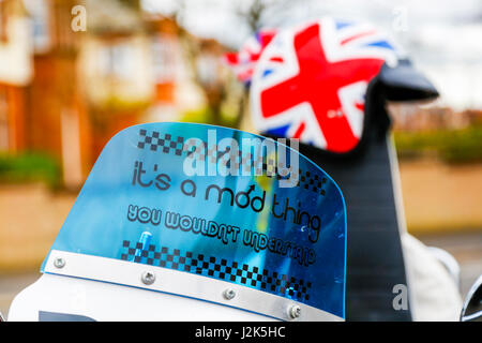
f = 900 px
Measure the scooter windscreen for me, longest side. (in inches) I make the scooter windscreen about 13.4 inches.
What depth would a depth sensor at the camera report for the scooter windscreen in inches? It's about 41.0 inches away.
